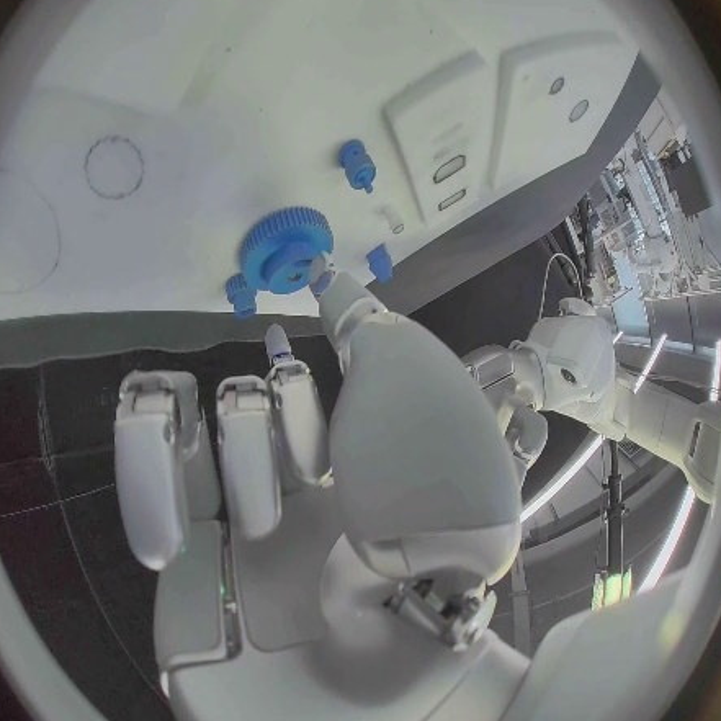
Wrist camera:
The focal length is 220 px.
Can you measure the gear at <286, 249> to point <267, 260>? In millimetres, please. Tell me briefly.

Roughly 13 millimeters.

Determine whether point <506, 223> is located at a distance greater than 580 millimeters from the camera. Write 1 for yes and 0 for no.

0

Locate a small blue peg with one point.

<352, 164>

